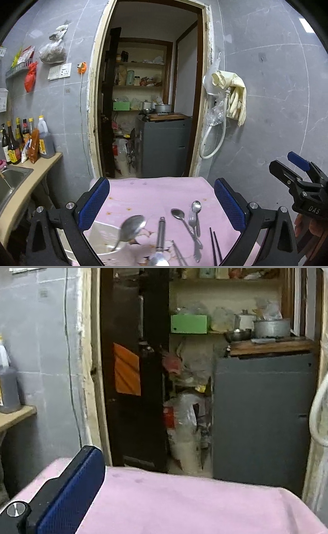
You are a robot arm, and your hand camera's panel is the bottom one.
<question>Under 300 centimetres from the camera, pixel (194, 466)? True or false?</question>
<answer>true</answer>
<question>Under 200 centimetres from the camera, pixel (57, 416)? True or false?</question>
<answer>true</answer>
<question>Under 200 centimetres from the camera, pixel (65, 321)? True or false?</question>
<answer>true</answer>
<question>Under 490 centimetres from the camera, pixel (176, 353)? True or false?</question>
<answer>true</answer>
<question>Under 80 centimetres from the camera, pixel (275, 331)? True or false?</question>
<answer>false</answer>
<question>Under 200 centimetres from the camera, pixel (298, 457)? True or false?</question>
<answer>true</answer>
